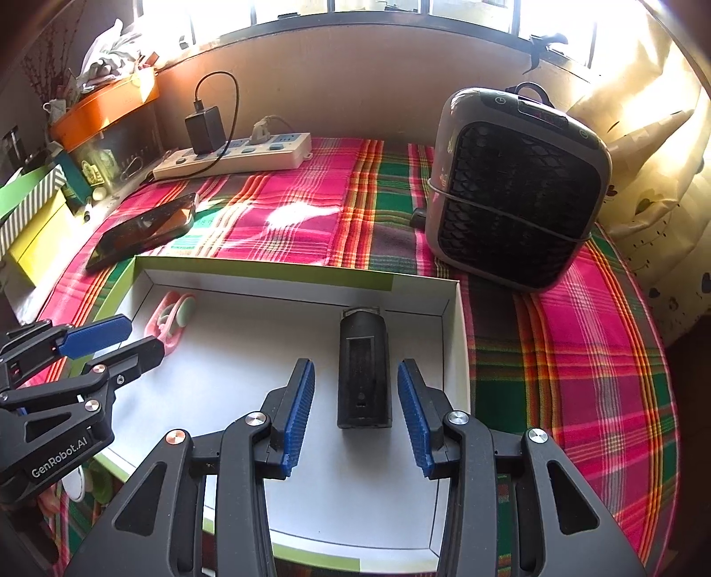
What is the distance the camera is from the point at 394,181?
0.285 metres

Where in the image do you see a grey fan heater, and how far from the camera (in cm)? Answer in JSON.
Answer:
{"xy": [516, 187], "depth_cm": 12.8}

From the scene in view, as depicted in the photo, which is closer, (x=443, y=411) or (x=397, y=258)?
(x=443, y=411)

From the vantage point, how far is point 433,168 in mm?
161

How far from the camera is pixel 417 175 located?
0.977 ft

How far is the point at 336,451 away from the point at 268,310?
10.0cm

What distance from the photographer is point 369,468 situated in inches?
4.66

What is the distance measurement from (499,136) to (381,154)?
248mm

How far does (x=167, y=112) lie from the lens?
37.7 cm

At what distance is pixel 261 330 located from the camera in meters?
0.167

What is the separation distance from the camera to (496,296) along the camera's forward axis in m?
0.184

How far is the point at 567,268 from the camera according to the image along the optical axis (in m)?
0.146

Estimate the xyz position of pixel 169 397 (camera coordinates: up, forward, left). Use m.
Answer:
(-0.064, 0.137, 0.117)

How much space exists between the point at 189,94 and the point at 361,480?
2.098ft

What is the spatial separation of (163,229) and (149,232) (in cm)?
2.2

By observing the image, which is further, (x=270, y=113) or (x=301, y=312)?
(x=270, y=113)

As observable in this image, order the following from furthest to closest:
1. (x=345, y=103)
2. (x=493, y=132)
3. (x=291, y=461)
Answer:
(x=345, y=103), (x=493, y=132), (x=291, y=461)

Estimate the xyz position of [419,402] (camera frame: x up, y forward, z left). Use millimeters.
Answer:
(-36, 87, -22)

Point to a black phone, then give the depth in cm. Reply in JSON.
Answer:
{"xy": [142, 231], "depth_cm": 23.1}
